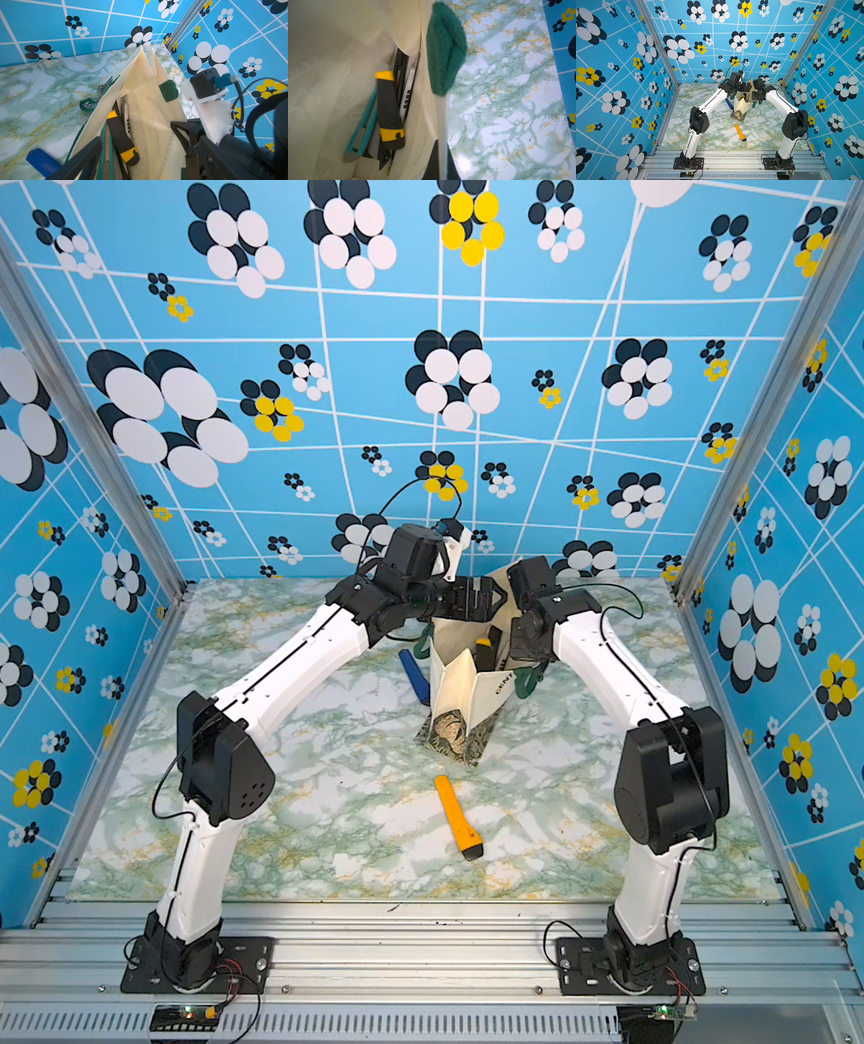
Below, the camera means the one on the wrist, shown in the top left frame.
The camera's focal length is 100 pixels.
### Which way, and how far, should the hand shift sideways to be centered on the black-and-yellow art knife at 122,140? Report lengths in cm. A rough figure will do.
It comes to 7 centimeters left.

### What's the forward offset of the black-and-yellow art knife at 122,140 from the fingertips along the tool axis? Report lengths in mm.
118 millimeters.

